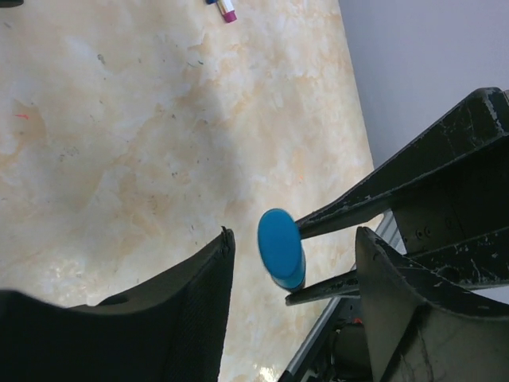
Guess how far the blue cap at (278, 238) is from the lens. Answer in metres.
Approximately 0.125 metres.
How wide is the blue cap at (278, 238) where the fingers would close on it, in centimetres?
Something like 1.5 centimetres.
